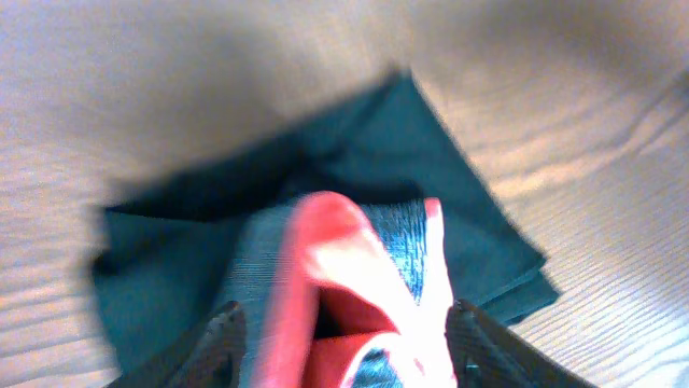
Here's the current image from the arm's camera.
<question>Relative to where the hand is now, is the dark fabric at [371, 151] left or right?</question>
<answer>Right.</answer>
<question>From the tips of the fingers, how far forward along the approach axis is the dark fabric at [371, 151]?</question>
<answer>14.4 centimeters.</answer>
